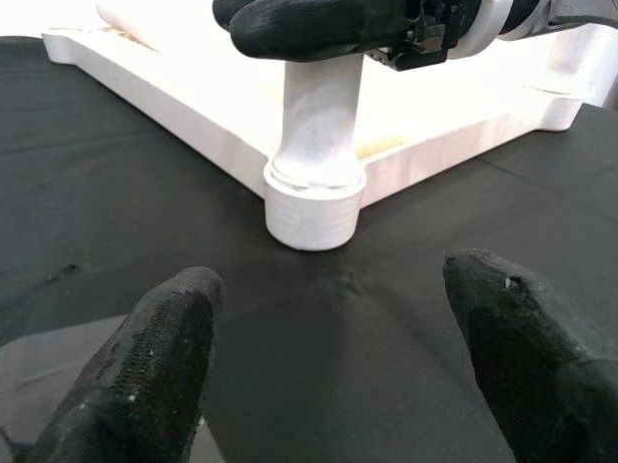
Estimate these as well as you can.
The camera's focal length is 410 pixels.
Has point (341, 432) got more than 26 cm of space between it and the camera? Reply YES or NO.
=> NO
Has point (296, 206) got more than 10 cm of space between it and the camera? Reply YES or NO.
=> YES
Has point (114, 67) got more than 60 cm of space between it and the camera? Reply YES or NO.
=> NO
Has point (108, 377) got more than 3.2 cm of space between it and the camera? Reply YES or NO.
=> YES
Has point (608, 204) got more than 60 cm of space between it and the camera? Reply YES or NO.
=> NO
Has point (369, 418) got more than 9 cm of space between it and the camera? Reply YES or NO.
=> YES
